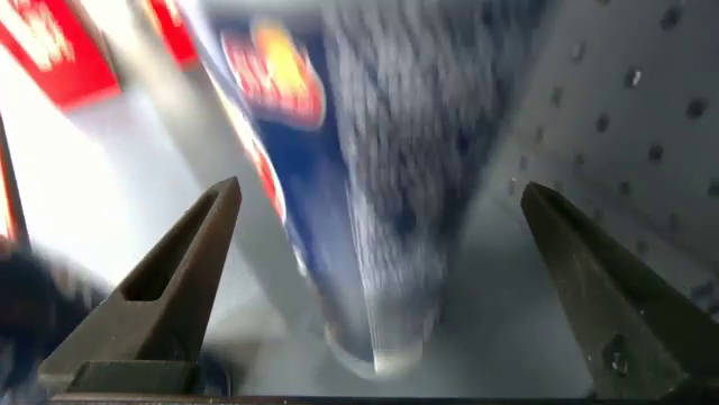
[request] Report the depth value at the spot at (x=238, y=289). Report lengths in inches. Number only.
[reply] 9.8
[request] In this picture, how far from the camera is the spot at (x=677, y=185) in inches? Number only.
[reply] 6.0
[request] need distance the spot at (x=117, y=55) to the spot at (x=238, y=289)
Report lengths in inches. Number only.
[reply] 13.9
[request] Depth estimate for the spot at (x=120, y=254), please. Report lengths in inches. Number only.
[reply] 10.7
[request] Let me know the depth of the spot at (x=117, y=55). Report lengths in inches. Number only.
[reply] 16.7
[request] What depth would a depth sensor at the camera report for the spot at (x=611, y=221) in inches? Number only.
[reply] 7.3
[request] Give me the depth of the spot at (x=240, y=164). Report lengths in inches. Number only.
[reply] 12.5
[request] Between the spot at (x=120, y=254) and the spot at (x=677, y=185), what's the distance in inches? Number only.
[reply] 13.1
